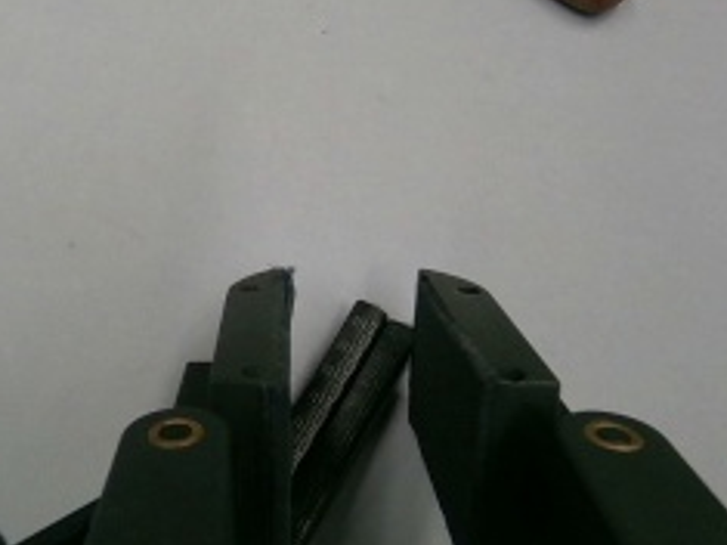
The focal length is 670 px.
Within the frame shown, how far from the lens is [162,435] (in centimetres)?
6.5

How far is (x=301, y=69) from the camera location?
5.73 inches

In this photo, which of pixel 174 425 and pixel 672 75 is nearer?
pixel 174 425

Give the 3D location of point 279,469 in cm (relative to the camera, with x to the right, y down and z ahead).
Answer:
(-0.9, 2.1, 7.2)

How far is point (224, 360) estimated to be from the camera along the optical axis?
7.5cm

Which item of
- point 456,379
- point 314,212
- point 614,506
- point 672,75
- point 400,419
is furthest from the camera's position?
point 672,75

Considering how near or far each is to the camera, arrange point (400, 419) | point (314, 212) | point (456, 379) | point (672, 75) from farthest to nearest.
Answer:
1. point (672, 75)
2. point (314, 212)
3. point (400, 419)
4. point (456, 379)

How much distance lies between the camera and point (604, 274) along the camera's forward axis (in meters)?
0.132

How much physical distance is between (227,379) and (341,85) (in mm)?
91

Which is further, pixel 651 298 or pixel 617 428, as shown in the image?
pixel 651 298

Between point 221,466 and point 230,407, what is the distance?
0.034 feet

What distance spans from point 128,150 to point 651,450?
0.106 meters

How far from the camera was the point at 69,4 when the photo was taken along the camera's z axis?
14.6 cm

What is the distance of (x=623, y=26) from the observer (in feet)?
0.538

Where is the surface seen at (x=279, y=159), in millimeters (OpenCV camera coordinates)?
(-17, -23, 134)

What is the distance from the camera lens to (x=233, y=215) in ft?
0.417

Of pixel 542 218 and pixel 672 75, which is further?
pixel 672 75

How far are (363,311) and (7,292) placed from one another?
0.064 metres

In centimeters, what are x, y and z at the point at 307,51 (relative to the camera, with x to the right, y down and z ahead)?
(-1.3, -4.9, 14.8)

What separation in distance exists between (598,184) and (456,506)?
8.6 cm

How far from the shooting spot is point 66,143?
0.424 ft

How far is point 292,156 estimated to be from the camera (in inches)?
5.32

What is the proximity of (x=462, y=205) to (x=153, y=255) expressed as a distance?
0.060m
